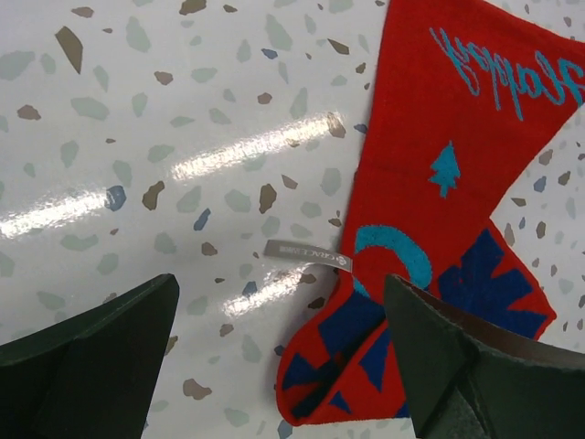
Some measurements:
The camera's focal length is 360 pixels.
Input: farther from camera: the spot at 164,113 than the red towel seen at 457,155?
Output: Nope
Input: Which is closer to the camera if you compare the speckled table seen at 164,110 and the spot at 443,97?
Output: The speckled table seen at 164,110
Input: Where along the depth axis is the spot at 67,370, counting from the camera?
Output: 0.076 meters
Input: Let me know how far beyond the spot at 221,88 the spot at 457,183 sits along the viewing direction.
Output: 0.037 meters
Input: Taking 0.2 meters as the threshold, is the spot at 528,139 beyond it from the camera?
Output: Yep
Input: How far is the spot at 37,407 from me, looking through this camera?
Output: 0.068 meters
